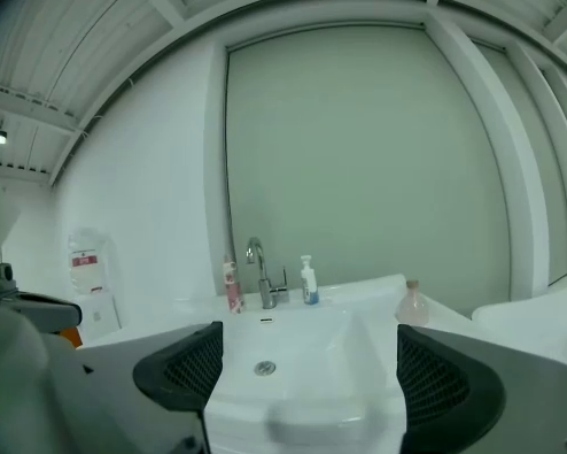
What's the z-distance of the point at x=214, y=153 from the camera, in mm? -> approximately 863 millimetres
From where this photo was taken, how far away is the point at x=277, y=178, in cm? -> approximately 85 centimetres
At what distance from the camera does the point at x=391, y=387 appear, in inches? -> approximately 6 inches
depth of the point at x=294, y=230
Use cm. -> approximately 81 centimetres
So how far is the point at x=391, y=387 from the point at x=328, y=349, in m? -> approximately 0.31 metres
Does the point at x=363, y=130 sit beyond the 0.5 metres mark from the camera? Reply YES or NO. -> YES
